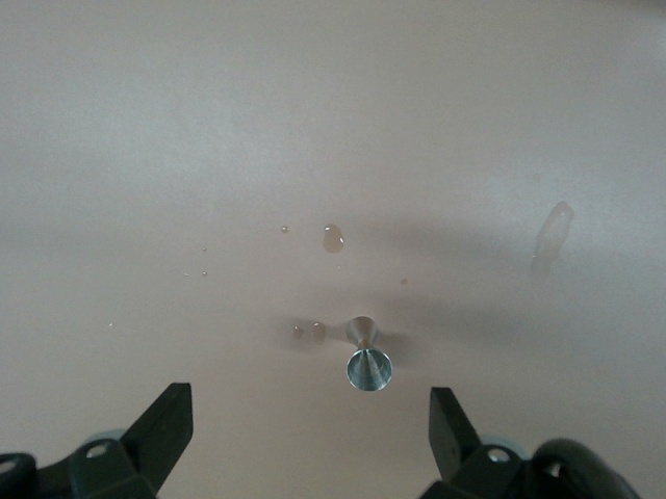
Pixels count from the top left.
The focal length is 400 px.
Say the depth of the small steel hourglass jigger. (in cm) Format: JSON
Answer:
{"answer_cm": 43.6}
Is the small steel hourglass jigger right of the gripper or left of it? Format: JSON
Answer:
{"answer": "right"}
